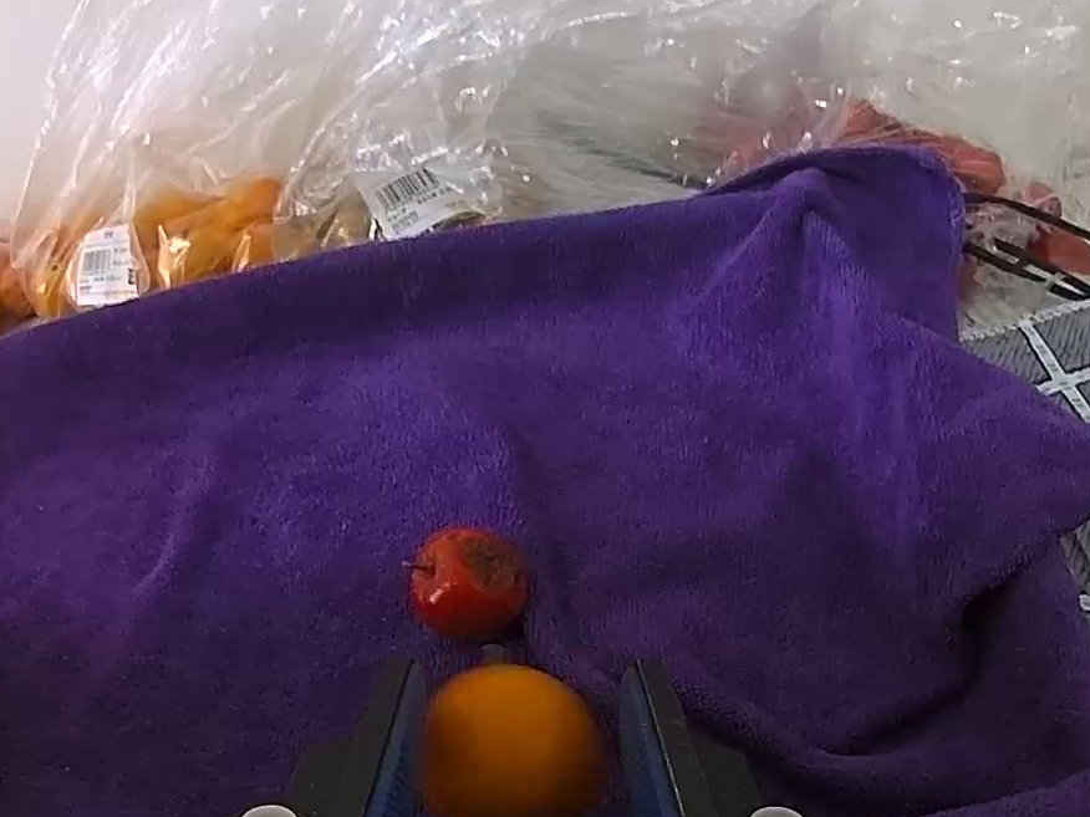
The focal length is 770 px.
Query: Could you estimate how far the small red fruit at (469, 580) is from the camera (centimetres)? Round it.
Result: 16 cm
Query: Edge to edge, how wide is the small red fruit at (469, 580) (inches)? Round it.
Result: 1 in
